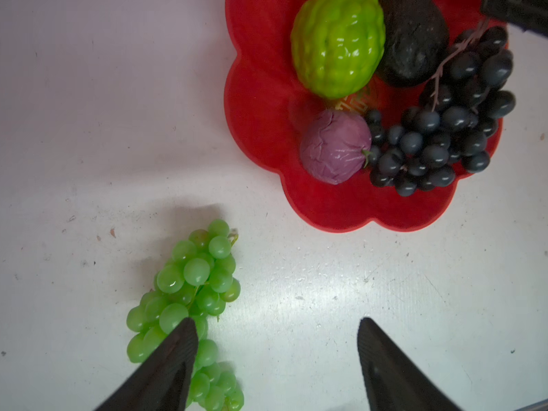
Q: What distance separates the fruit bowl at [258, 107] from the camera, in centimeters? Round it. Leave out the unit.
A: 20
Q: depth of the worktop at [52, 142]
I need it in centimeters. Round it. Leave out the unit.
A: 20
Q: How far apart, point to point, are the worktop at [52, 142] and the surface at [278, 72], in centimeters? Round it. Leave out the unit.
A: 20
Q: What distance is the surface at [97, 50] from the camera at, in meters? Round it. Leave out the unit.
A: 0.20
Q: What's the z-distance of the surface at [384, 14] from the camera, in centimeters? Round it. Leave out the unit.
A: 19
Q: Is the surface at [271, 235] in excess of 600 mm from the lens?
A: No.
